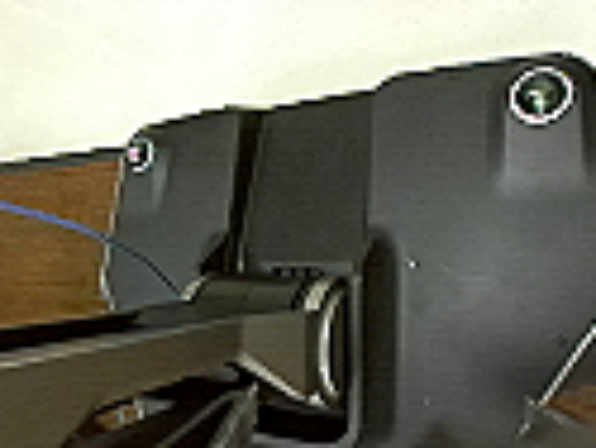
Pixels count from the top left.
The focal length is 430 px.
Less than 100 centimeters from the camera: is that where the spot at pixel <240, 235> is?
Yes.
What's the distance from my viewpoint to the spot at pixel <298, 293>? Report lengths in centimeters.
40.1 centimeters.
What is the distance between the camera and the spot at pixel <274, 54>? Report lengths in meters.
0.888 meters.
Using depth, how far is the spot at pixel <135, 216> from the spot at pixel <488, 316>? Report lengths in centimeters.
50.0 centimeters.
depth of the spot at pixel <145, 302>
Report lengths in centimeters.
61.0 centimeters.
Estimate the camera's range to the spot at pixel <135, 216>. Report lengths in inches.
25.7 inches.
